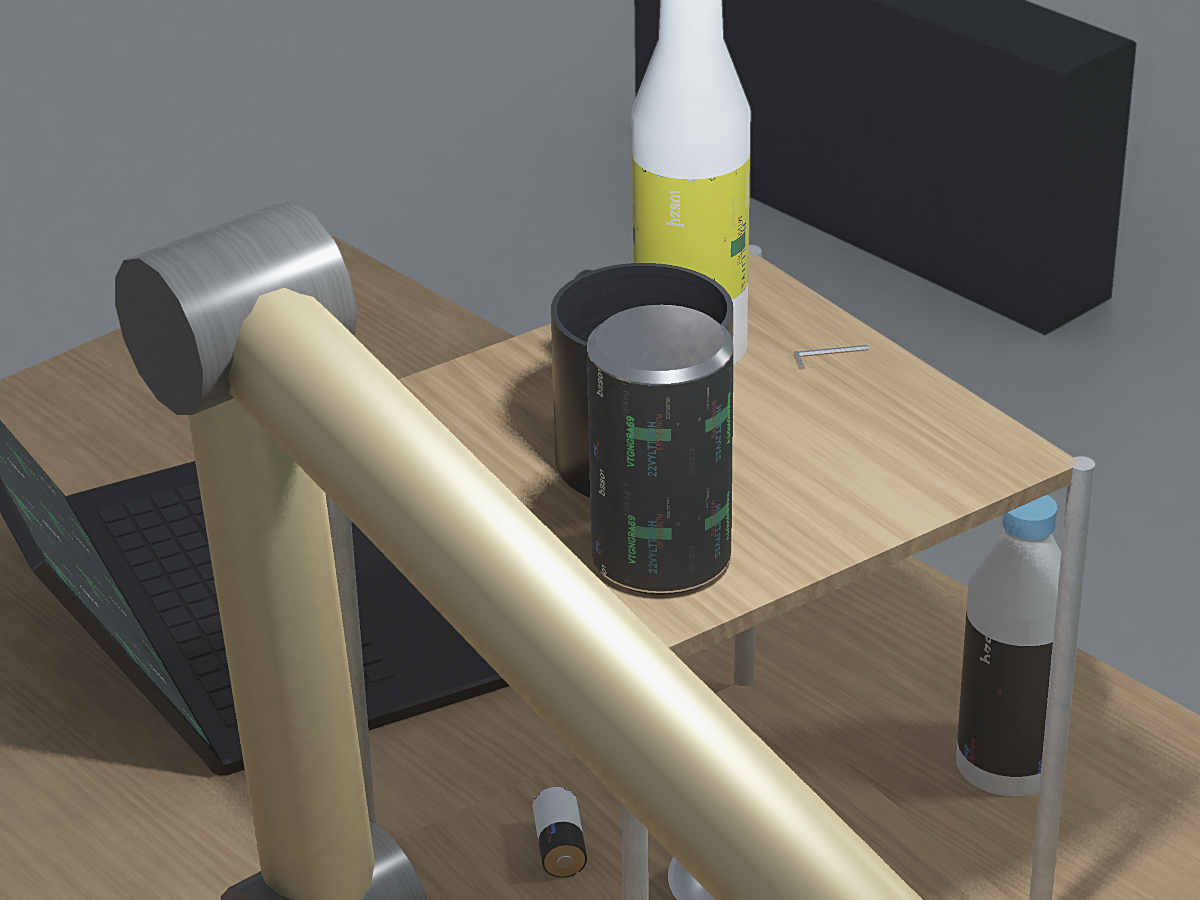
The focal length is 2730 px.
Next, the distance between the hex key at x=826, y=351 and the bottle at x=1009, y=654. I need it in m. 0.24 m.
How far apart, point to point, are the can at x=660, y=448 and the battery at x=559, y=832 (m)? 0.40 m.
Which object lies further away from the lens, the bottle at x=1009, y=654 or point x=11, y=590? Point x=11, y=590.
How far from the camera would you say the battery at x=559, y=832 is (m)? 1.55 m.
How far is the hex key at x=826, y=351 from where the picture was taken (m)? 1.44 m.
